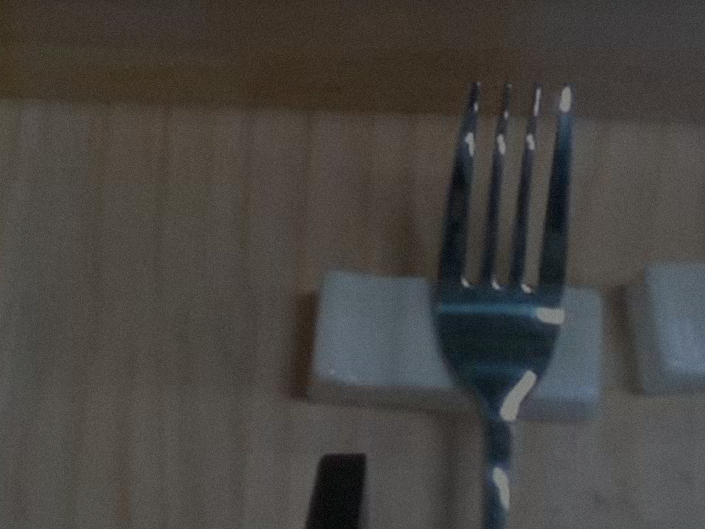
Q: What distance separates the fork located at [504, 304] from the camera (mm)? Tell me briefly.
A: Roughly 319 millimeters.
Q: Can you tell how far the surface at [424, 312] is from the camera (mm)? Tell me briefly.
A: The depth is 324 millimeters.
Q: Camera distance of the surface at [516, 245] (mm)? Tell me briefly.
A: It's about 322 millimeters away.
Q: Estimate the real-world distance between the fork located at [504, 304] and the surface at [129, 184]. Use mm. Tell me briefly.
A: I get 112 millimeters.
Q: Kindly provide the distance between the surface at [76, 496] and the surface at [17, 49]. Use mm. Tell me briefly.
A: I'd say 119 millimeters.
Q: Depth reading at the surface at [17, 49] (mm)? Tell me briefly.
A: Close to 346 millimeters.
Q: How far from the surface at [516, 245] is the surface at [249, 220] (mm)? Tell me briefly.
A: I get 77 millimeters.
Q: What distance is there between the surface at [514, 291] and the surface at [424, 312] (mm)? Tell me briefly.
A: Looks like 24 millimeters.
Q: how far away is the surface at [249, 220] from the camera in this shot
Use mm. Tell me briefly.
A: Depth: 354 millimeters.
